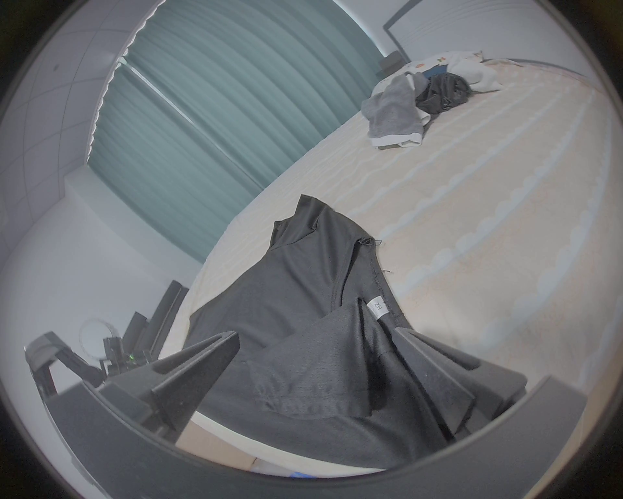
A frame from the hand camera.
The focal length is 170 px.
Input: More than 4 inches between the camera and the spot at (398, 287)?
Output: Yes.
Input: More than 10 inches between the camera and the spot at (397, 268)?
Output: No.
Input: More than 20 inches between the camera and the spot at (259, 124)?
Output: Yes.
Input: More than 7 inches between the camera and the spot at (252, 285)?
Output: Yes.
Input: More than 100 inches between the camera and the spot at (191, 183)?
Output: No.
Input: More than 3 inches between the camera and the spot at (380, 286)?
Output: Yes.
